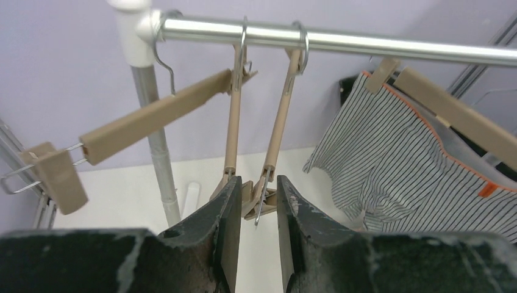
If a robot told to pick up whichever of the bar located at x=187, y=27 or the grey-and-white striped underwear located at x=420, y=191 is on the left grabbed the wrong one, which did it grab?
The grey-and-white striped underwear.
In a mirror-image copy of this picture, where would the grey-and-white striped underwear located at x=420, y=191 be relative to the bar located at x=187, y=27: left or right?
Left.
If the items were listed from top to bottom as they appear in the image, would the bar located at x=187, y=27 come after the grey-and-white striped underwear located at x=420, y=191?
No.
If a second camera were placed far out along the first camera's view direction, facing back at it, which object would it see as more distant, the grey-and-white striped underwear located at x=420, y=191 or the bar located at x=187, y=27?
The bar.
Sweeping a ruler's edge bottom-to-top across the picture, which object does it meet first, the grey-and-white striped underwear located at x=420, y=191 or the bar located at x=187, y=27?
The grey-and-white striped underwear.
